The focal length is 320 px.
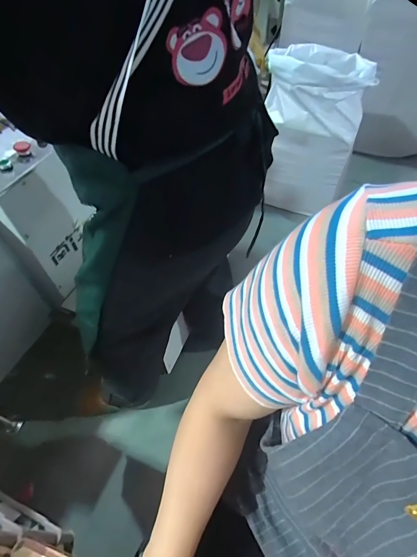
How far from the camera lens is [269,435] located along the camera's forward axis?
0.33 metres

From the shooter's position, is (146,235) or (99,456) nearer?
(146,235)

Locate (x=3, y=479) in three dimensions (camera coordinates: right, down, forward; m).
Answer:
(-0.551, 0.540, 0.848)

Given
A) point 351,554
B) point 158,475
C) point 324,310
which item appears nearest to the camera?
point 324,310

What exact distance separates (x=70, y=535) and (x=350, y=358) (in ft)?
3.11

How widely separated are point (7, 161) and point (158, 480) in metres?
0.90

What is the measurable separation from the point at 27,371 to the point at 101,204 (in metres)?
0.86

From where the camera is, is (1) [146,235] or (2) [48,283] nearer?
(1) [146,235]

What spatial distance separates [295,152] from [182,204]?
40.09 inches

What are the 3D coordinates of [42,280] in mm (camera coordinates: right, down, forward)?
(-478, 5, 907)

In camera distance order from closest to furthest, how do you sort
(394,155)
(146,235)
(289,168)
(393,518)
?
(393,518)
(146,235)
(289,168)
(394,155)

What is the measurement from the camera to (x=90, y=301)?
1.910 feet

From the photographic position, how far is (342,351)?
0.619ft

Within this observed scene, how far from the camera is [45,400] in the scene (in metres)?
1.02

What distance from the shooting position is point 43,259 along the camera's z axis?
851mm

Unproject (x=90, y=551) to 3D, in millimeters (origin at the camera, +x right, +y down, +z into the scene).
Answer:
(-289, 665, 769)

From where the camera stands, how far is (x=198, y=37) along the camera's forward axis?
0.937 feet

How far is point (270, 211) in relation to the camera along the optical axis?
60.47 inches

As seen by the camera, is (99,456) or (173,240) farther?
(99,456)

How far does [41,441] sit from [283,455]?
915 millimetres

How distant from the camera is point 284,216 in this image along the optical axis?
1.50 meters

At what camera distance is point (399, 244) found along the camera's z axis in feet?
0.54

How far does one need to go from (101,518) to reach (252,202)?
882 millimetres
